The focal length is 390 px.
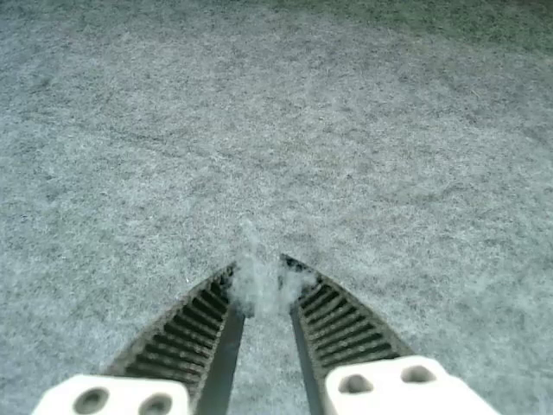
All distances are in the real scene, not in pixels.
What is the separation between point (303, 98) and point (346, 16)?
85 millimetres

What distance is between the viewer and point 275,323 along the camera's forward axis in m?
0.18

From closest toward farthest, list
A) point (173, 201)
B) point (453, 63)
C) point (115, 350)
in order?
point (115, 350) < point (173, 201) < point (453, 63)

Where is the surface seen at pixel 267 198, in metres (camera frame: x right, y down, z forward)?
(-0.005, -0.005, 0.210)

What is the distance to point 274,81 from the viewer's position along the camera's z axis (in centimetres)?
25.3

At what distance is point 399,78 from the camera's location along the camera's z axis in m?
0.25

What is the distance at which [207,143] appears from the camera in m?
0.23

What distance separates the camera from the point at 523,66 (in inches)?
9.91

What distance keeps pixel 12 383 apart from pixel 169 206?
0.340 ft

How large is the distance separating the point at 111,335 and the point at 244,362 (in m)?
0.06

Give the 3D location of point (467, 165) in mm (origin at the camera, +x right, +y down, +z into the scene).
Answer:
(106, -23, 218)

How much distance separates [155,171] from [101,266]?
0.195ft

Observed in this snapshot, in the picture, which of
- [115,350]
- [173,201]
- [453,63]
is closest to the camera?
[115,350]

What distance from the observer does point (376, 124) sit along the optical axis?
9.19 inches

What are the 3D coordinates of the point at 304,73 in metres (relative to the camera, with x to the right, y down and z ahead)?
(0.018, -0.087, 0.255)

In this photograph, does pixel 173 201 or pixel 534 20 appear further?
pixel 534 20

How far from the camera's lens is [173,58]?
10.53 inches

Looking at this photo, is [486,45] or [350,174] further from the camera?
[486,45]

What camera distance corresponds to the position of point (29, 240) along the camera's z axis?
0.20 m

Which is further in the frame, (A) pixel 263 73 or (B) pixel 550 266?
(A) pixel 263 73

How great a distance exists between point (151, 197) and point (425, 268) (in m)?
0.15

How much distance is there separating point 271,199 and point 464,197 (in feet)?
0.34

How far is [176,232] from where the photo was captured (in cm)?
20.2
